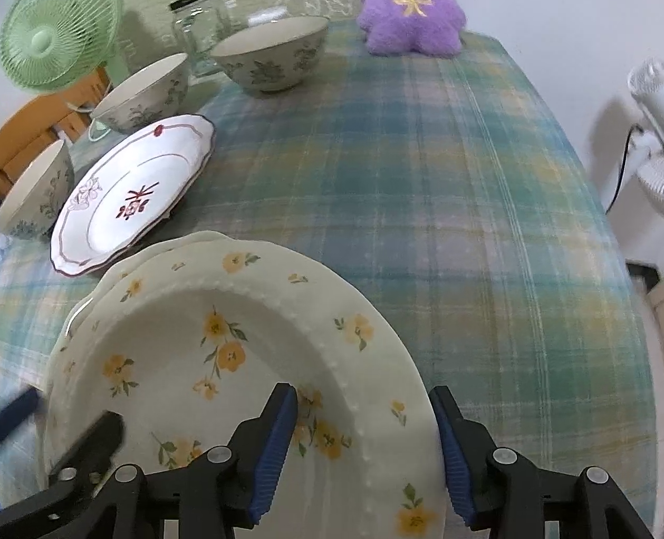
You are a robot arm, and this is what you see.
Compare the top plate @ (x=238, y=361) with the white red-trimmed plate @ (x=132, y=197): which one is closer to the camera?
the top plate
I want to know how far the surface at (x=284, y=179) is from the camera. Report lengths in inches.
9.0 inches
which is deeper the surface at (x=120, y=131) or the surface at (x=514, y=437)
the surface at (x=120, y=131)
The surface at (x=534, y=456) or the surface at (x=422, y=107), which one's closer?
the surface at (x=534, y=456)
Range to the surface at (x=522, y=317)? Report lengths in inches.
5.8 inches
the camera and the surface at (x=579, y=379) more than 10 inches apart? True or false?
false
Compute the norm of the vector from the top plate @ (x=238, y=361) to the white red-trimmed plate @ (x=132, y=197). Report lengths in inches.
8.2 inches
